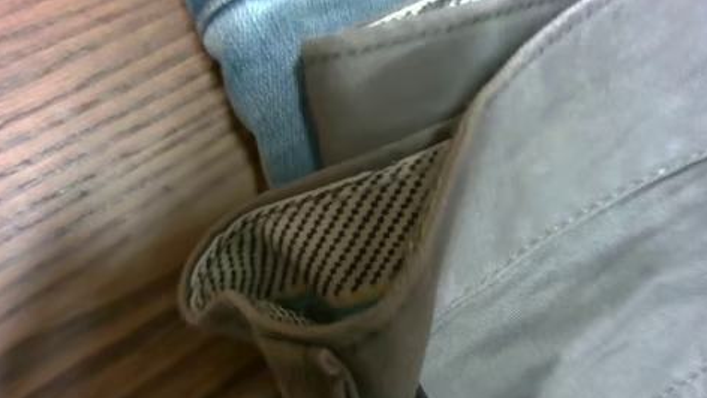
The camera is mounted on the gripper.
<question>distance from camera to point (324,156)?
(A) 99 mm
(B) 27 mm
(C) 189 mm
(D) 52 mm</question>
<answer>A</answer>
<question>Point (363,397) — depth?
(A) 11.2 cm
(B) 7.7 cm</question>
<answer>B</answer>
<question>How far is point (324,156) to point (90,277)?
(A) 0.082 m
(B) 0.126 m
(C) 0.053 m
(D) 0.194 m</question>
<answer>C</answer>
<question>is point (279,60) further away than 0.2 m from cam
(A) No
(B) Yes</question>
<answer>A</answer>
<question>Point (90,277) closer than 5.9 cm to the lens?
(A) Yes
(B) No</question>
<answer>B</answer>
